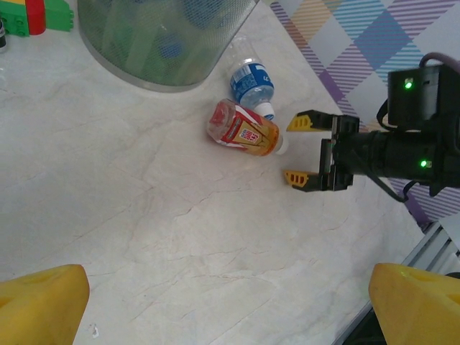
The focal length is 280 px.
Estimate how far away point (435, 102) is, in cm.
27.5
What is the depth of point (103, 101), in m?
0.369
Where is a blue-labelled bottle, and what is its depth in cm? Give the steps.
Position in the image: (251, 84)
Opposite edges: (231, 88), (267, 72)
Apparent size = √((267 - 231)² + (88 - 72)²) = 39 px
Physical size ≈ 6.2 cm
Depth = focal length · physical size / apparent size = 280 · 6.2 / 39 = 44.5 cm
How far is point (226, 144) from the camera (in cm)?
39.5
